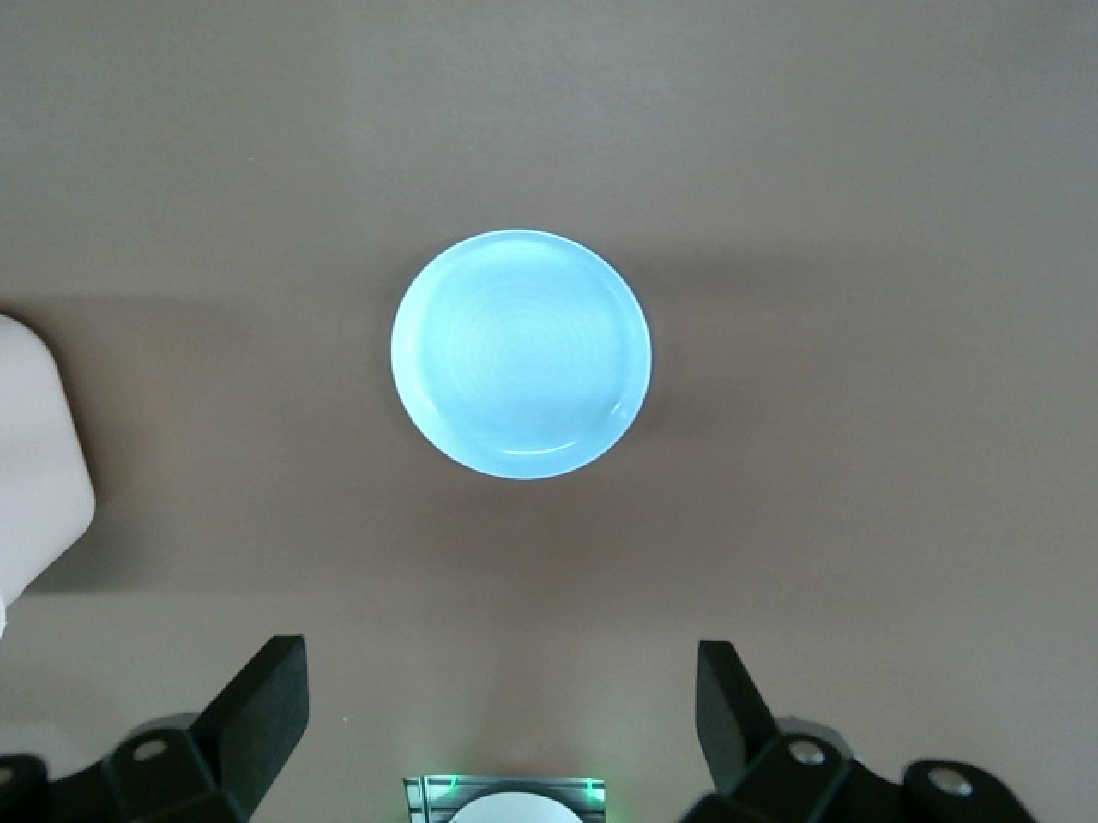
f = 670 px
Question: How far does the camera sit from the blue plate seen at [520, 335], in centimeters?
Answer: 47.8 centimeters, roughly.

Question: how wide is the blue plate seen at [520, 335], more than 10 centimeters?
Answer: yes

